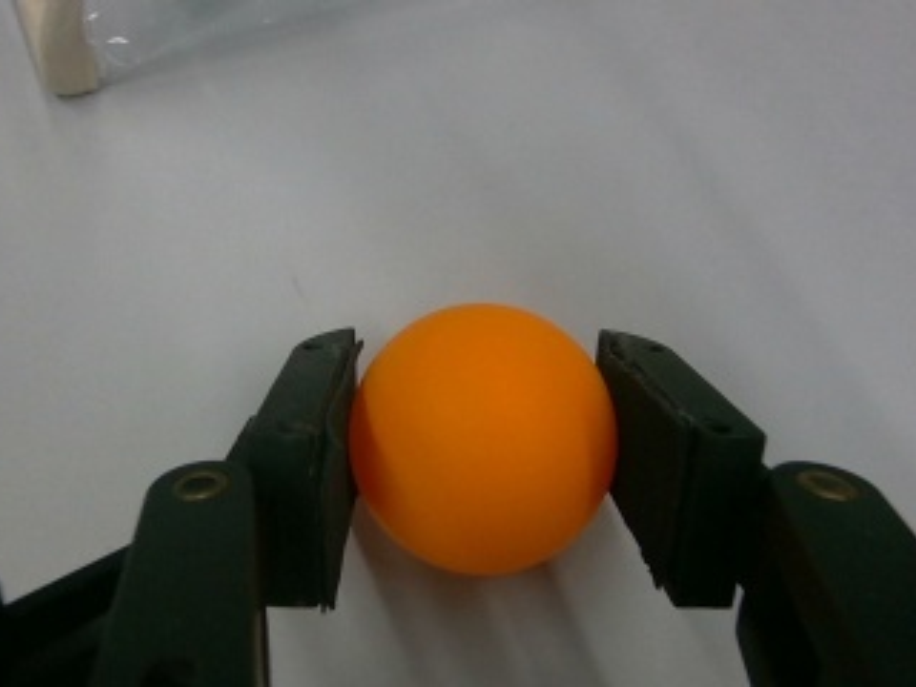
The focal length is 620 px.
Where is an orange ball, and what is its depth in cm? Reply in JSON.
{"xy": [482, 419], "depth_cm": 6.7}
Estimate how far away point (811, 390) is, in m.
0.12
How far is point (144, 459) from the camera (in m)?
0.11
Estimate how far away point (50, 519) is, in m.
0.11
